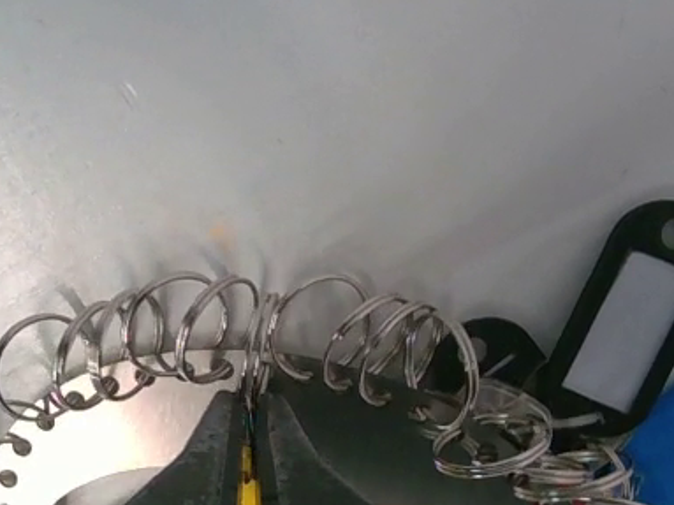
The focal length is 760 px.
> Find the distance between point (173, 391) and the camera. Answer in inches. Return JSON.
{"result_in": 6.1}
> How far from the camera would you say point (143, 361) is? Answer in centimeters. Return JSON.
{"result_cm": 15.3}
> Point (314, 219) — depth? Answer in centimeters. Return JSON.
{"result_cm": 15.0}
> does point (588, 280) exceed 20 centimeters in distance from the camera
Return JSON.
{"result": false}
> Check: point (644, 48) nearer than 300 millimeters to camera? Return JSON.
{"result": true}
